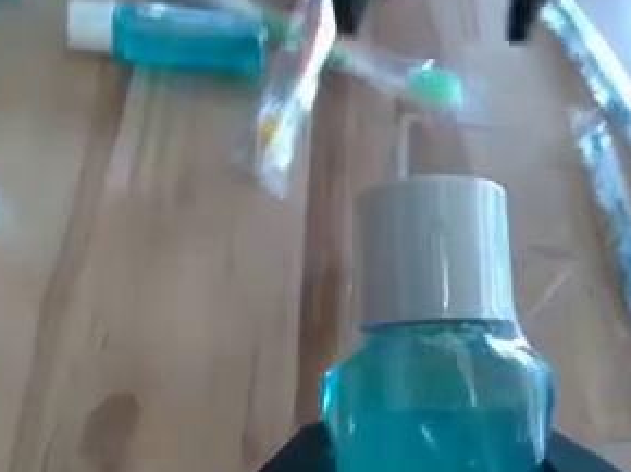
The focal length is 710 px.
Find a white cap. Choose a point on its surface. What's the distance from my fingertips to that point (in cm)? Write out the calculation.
Where the fingertips would meet: at (436, 448), depth: about 10.9 cm
White cap: at (431, 218), depth: about 9.2 cm
Forward = object depth - fingertip depth = 9.2 - 10.9 = -1.7 cm
Right of the fingertips: about -0.2 cm
Down from the fingertips: about -3.3 cm
Total distance = sqrt(forward^2 + right^2 + down^2) = sqrt((-1.7)^2 + (-0.2)^2 + (-3.3)^2) = 3.7 cm
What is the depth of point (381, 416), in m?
0.09
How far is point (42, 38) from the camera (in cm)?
33.2
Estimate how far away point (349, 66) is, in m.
0.38
